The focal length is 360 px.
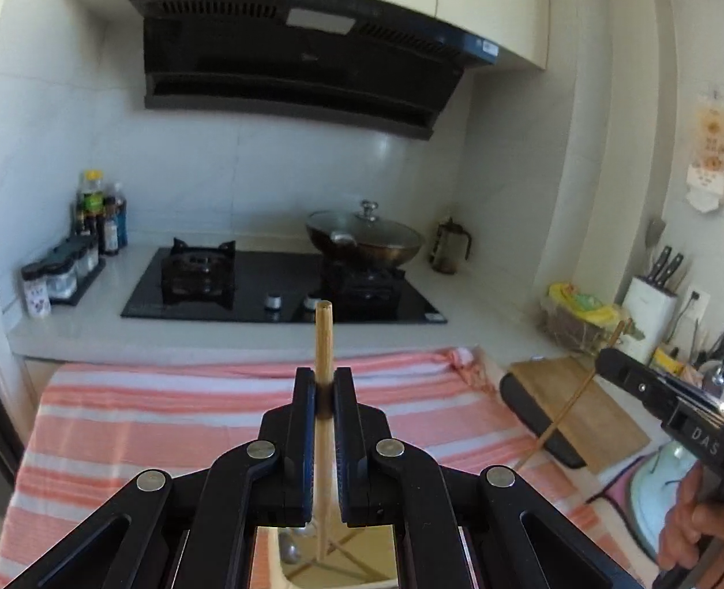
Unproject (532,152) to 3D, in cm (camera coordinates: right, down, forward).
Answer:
(50.7, -40.3, 89.7)

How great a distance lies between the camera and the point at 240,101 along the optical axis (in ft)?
2.765

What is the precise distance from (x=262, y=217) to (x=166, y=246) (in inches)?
12.79

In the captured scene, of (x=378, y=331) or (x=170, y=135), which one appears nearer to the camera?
(x=378, y=331)

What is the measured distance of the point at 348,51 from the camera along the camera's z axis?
78.4cm

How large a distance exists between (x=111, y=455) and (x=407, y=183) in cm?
115.9

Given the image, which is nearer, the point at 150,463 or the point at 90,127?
the point at 150,463

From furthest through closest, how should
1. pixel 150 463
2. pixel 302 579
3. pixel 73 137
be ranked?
pixel 73 137
pixel 150 463
pixel 302 579

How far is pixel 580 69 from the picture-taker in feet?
2.248

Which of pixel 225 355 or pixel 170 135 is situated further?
pixel 170 135

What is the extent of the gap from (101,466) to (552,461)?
746mm

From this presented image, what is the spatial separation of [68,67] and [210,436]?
3.029 feet

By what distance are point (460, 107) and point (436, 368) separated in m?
0.948

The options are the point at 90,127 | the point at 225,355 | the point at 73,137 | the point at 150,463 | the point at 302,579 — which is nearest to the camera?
the point at 302,579

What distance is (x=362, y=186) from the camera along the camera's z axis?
1164mm

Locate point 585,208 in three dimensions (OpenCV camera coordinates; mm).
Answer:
(668, -243, 880)

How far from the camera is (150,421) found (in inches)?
18.17

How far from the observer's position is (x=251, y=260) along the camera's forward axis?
99.0cm

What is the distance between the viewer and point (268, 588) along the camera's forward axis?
291mm

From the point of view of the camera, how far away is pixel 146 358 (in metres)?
0.550

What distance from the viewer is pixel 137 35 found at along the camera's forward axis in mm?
702

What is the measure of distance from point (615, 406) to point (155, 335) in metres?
0.960

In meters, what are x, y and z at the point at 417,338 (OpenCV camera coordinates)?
(0.125, 0.096, 0.783)
